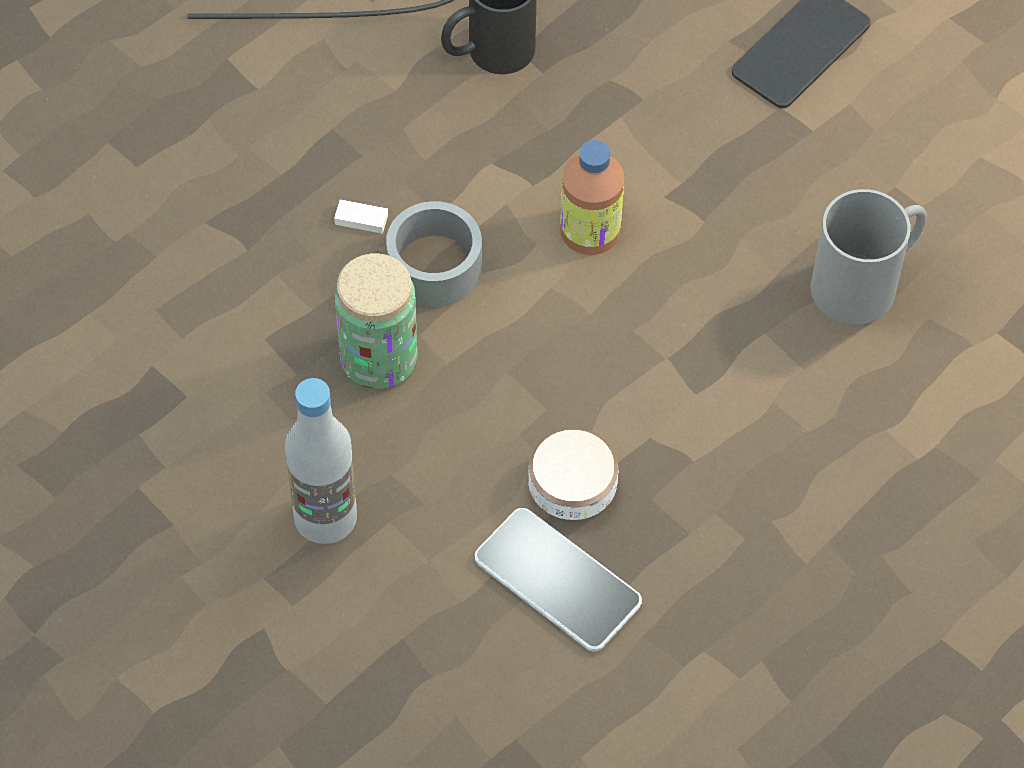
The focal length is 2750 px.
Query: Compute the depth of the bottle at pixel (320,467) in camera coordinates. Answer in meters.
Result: In this image, the depth of the bottle at pixel (320,467) is roughly 2.47 m.
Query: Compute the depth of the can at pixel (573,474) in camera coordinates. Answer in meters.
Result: In this image, the depth of the can at pixel (573,474) is roughly 2.59 m.
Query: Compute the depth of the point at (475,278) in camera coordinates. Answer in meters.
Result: In this image, the depth of the point at (475,278) is roughly 2.72 m.
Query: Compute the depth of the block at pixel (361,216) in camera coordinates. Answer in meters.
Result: In this image, the depth of the block at pixel (361,216) is roughly 2.76 m.
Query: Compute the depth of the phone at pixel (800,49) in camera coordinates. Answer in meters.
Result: In this image, the depth of the phone at pixel (800,49) is roughly 2.88 m.
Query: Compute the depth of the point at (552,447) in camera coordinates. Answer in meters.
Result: In this image, the depth of the point at (552,447) is roughly 2.60 m.
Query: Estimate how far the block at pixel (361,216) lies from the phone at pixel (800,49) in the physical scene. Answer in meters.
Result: Measured in 3D, the distance from the phone at pixel (800,49) to the block at pixel (361,216) is 0.50 m.
